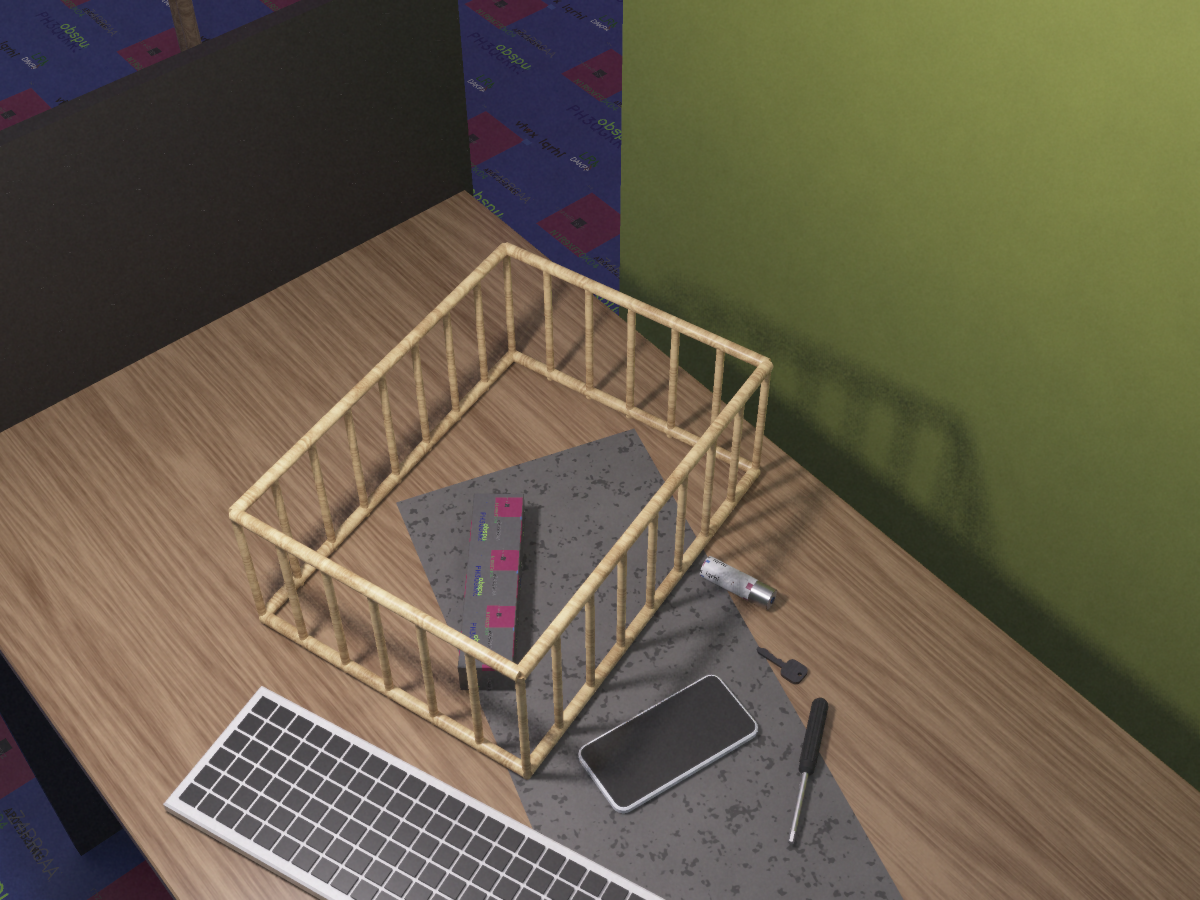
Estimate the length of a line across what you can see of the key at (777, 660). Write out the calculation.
Actual span ≈ 4.8 cm
Opposite edges: (757, 647), (803, 678)
Span in the image = √((803 - 757)² + (678 - 647)²) = 55 px
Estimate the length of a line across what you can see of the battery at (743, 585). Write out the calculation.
Actual span ≈ 7.1 cm
Opposite edges: (703, 565), (773, 600)
Span in the image = √((773 - 703)² + (600 - 565)²) = 78 px
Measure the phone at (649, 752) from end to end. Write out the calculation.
Actual span ≈ 14.4 cm
Opposite edges: (596, 784), (737, 701)
Span in the image = √((737 - 596)² + (784 - 701)²) = 164 px
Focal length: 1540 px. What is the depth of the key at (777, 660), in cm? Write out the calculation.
Depth = focal length × actual span / span in the image = 1540 × 4.8 / 55 = 134.4 cm
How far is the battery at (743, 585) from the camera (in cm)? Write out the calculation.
Depth = focal length × actual span / span in the image = 1540 × 7.1 / 78 = 140.2 cm
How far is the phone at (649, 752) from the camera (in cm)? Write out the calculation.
Depth = focal length × actual span / span in the image = 1540 × 14.4 / 164 = 135.2 cm
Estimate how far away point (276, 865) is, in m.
1.222
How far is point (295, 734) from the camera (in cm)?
129.8
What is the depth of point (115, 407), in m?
1.562
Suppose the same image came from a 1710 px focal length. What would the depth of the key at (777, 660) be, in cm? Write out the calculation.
Depth = focal length × actual span / span in the image = 1710 × 4.8 / 55 = 149.2 cm
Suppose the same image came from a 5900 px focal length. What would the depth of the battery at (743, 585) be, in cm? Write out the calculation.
Depth = focal length × actual span / span in the image = 5900 × 7.1 / 78 = 537.1 cm
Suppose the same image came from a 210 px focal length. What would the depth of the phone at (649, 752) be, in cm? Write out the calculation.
Depth = focal length × actual span / span in the image = 210 × 14.4 / 164 = 18.4 cm
